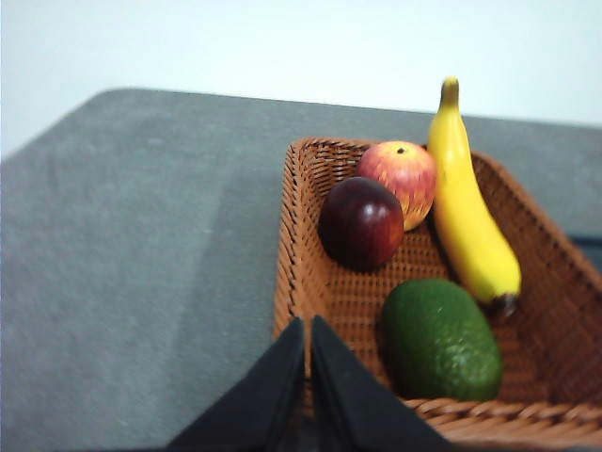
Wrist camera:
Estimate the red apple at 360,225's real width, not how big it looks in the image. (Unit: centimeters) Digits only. 6.1
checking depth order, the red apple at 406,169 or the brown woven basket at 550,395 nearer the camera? brown woven basket
